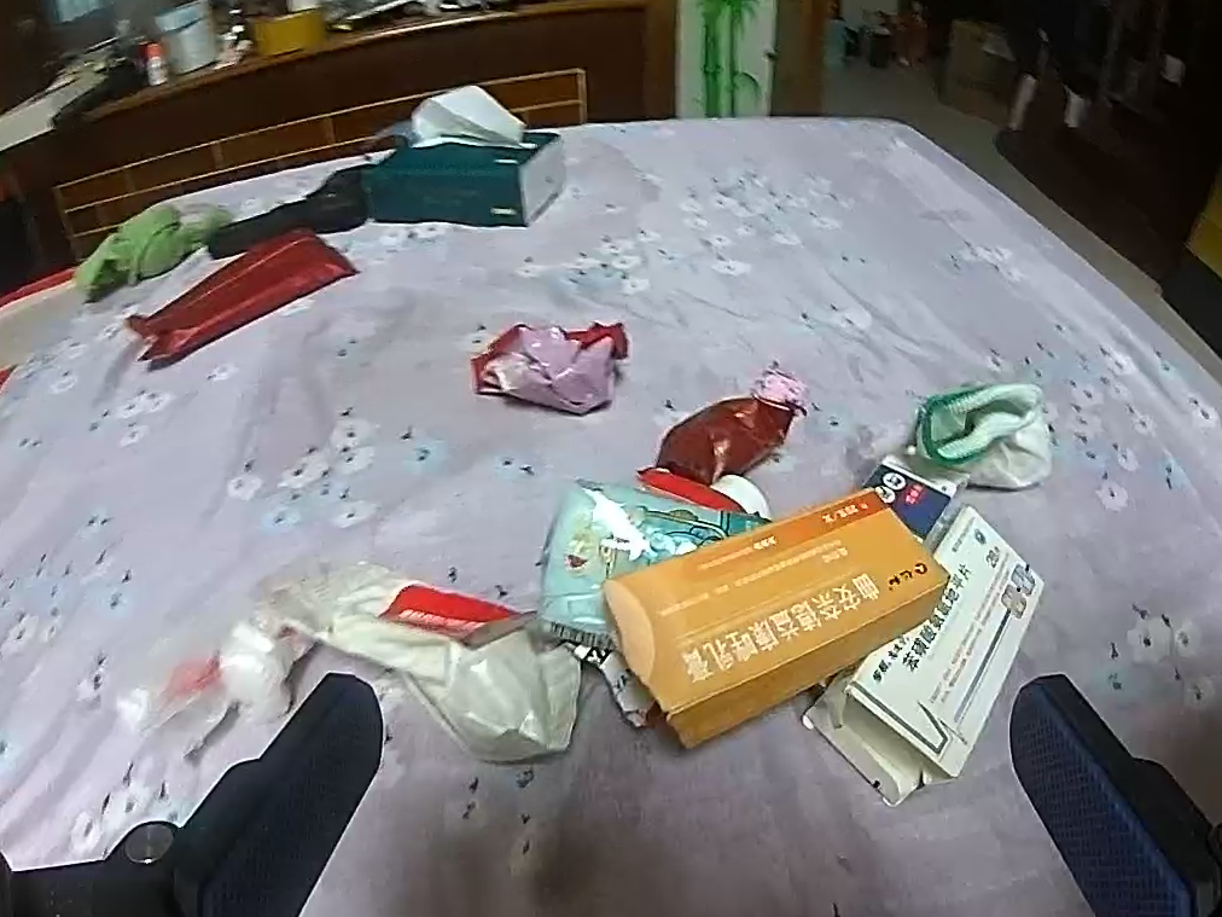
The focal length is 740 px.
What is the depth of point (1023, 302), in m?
0.479
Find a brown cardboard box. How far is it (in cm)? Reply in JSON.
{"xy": [733, 628], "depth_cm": 21.6}
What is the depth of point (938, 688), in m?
0.238
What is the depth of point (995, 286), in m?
0.493
